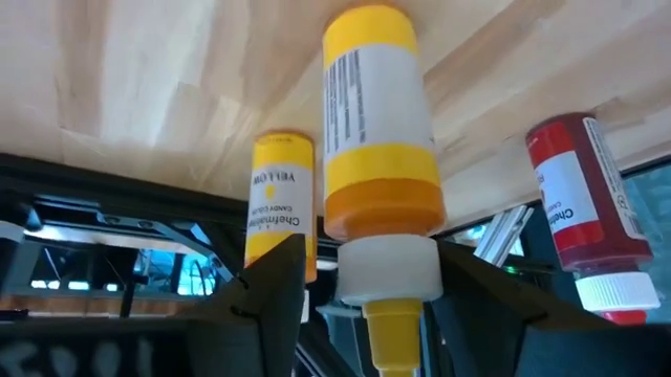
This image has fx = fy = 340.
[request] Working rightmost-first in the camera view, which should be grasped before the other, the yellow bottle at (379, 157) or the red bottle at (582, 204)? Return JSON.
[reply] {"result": "the red bottle"}
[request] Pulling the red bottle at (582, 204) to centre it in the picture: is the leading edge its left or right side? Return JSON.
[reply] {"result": "left"}
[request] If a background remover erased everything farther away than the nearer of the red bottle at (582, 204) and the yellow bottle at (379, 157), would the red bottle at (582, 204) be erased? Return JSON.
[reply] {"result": "yes"}
